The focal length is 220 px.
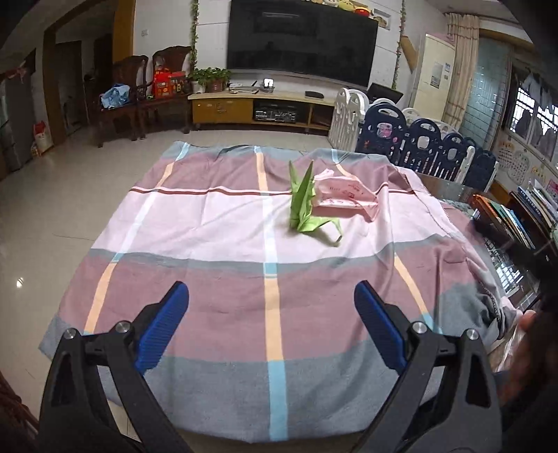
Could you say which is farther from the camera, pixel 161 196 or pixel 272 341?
pixel 161 196

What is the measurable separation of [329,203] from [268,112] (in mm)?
1965

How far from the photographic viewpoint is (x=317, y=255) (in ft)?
0.901

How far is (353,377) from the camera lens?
0.153 m

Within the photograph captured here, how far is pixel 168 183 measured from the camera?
375 millimetres

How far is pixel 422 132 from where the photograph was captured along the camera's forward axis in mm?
1200

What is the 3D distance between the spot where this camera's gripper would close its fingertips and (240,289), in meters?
0.110

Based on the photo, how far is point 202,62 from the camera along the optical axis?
184.0cm

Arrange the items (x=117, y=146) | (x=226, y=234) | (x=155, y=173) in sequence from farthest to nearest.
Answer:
(x=117, y=146) > (x=155, y=173) > (x=226, y=234)

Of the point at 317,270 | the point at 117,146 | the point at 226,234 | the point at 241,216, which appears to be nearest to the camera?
the point at 317,270

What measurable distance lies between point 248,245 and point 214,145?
168.6 cm

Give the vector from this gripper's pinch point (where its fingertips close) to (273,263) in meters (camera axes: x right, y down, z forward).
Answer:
(0.003, 0.014, 0.130)

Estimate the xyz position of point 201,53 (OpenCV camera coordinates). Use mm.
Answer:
(-793, -1934, 1765)

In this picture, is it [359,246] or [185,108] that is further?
[185,108]

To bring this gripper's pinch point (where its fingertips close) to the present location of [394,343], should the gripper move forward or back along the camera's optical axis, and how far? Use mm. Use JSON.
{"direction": "back", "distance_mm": 69}

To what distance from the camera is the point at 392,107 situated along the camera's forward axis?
1133 mm

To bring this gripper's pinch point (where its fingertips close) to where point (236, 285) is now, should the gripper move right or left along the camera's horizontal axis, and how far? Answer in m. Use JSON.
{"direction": "left", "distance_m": 0.038}

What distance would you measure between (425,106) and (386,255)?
8.831ft

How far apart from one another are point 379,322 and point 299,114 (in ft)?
7.448

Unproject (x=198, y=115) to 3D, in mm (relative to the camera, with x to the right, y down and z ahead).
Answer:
(-732, -1099, 1890)

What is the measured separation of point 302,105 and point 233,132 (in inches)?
29.88

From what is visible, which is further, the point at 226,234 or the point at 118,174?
the point at 118,174

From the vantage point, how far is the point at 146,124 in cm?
198.8

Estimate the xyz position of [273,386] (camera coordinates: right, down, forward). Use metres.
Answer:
(0.003, 0.145, 0.151)

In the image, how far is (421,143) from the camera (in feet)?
4.272

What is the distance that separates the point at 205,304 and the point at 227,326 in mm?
34

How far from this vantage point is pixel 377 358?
16.8cm
